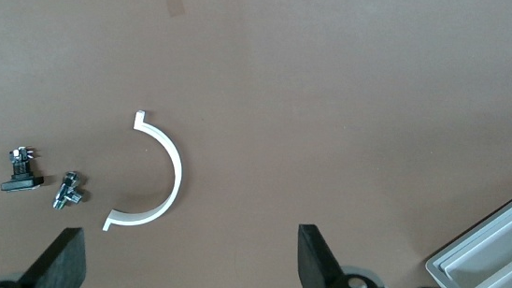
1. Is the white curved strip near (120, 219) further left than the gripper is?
yes
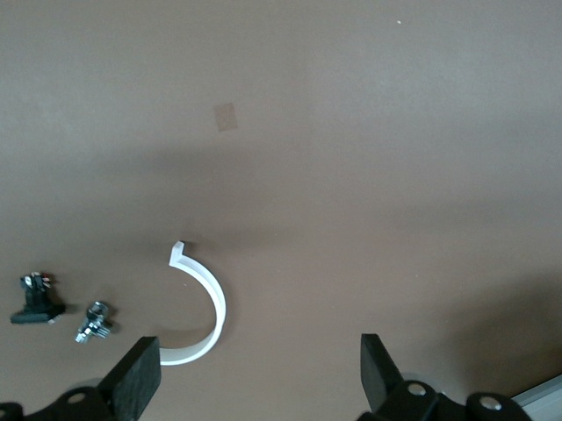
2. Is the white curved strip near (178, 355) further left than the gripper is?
yes
